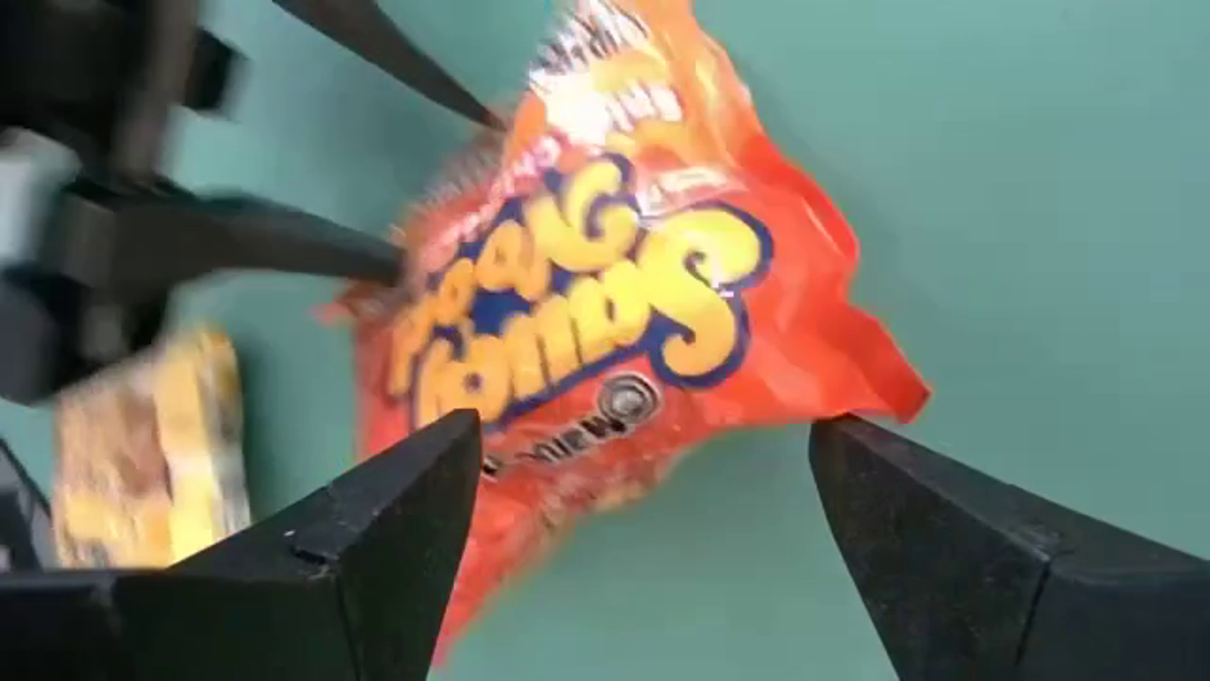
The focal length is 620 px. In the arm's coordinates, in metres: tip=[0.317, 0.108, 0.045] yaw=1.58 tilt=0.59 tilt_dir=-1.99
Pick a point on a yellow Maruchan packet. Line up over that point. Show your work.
Yellow Maruchan packet: pixel (148, 502)
Where the gripper would land: (665, 442)
Gap right in the image ≈ -0.181 m
Gap up in the image ≈ -0.045 m
Image right, in the arm's axes = (cos(yaw), sin(yaw)) = (cos(1.58), sin(1.58)) = (-0.009, 1.000)
Image up, in the arm's axes = (-sin(yaw), cos(yaw)) = (-1.000, -0.009)
Move = gap right * image right + gap up * image up = -0.181 * (-0.009, 1.000) + (-0.045) * (-1.000, -0.009) = (0.047, -0.181) m
Goal = tip + move = (0.317, 0.108) + (0.047, -0.181) = (0.364, -0.073) m
Distance to move = sqrt(0.047^2 + (-0.181)^2) = 0.187 m
Already lined up (within 0.02 m)? 0.187 >= 0.02, so no
